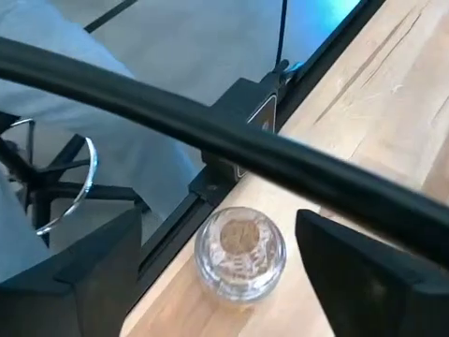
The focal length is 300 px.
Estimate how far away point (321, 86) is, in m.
0.25
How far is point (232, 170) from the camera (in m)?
0.19
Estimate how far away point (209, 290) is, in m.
0.17
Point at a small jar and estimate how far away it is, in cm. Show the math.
Pixel: (238, 241)
Opposite edges: (240, 207), (240, 303)
Size in pixels = 303 - 207 = 96 px
Actual size ≈ 5.7 cm
Distance = focal length × actual size / size in pixels = 300 × 5.7 / 96 = 17.8 cm
